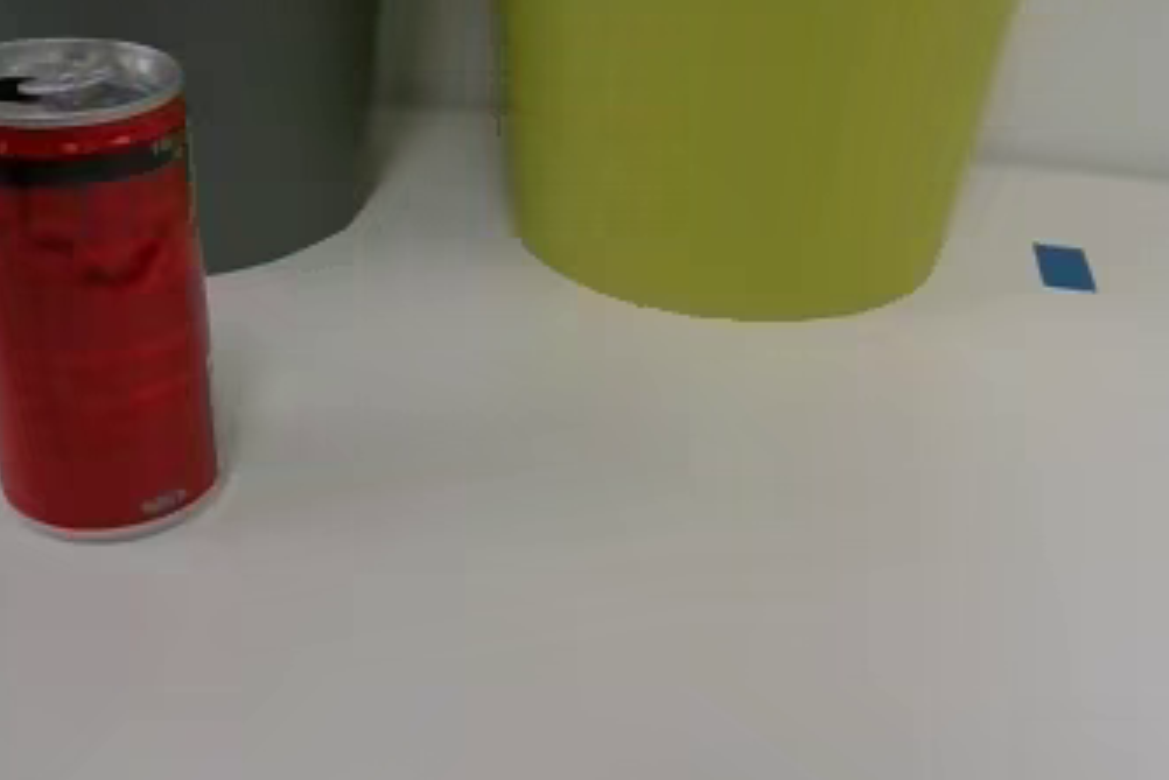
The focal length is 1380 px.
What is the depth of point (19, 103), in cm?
27.4
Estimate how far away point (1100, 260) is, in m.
0.509
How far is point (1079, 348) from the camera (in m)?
0.446
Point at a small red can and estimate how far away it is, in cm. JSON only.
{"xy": [71, 218], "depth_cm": 27.7}
